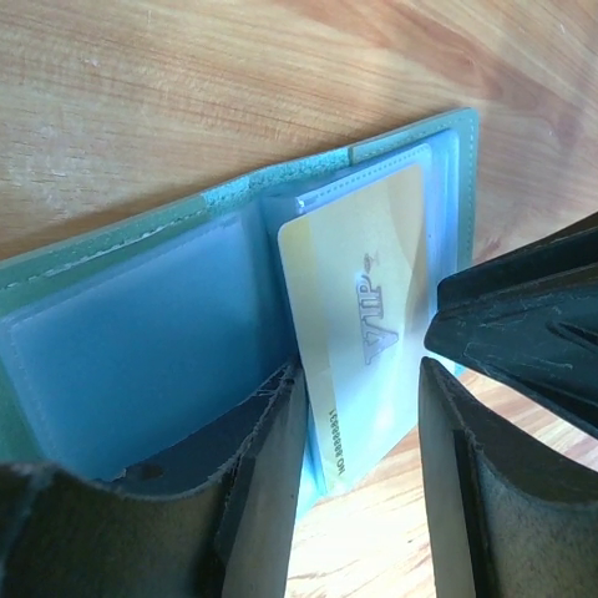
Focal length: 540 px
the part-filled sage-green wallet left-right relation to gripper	Left
